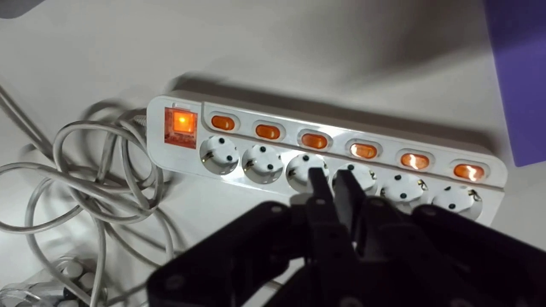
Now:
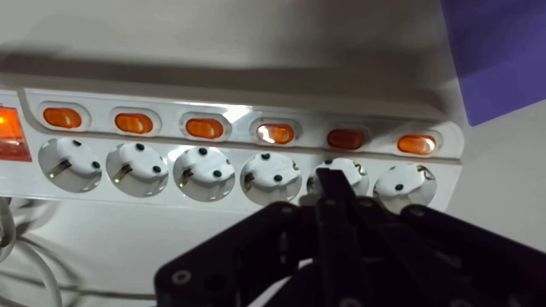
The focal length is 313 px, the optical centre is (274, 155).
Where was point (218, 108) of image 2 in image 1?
[326, 129]
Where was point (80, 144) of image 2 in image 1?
[224, 142]
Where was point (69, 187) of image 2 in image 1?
[213, 170]
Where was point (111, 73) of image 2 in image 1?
[251, 98]
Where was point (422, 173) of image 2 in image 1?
[472, 197]
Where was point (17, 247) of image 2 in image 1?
[153, 214]
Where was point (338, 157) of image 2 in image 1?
[407, 173]
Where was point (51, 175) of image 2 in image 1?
[203, 160]
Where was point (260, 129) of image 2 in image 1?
[352, 146]
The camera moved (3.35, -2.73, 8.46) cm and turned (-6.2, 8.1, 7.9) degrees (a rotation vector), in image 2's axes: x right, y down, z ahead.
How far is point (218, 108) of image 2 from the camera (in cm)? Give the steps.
In image 1: (326, 129)
Lens distortion: small
Without the rotation = (326, 129) rotated by (6.2, -8.1, -7.9) degrees = (275, 91)
Shift in x = 275 - 218 = 57 px
Pixels from centre = 275 - 274 = 1 px
Depth = (focal length × move right - pixels from centre × move ahead) / shift = (313 × 3.35 - 1 × 8.46) / 57 = (1048.55 - 8.46) / 57 = 1040.09 / 57 = 18.2 cm
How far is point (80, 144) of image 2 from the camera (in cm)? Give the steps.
In image 1: (224, 142)
Lens distortion: small
Without the rotation = (224, 142) rotated by (6.2, -8.1, -7.9) degrees = (173, 117)
Shift in x = 173 - 80 = 93 px
Pixels from centre = 173 - 274 = -101 px
Depth = (focal length × move right - pixels from centre × move ahead) / shift = (313 × 3.35 - (-101) × 8.46) / 93 = (1048.55 - (-854.46)) / 93 = 1903.01 / 93 = 20.5 cm
